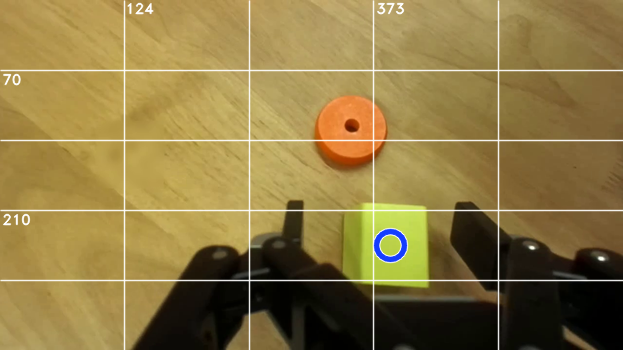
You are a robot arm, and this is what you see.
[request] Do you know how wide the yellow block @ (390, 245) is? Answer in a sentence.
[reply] The estimated width of the yellow block @ (390, 245) is 1.6in.
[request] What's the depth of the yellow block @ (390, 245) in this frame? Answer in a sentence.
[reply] Measured from the camera, the yellow block @ (390, 245) is 5.9in away.
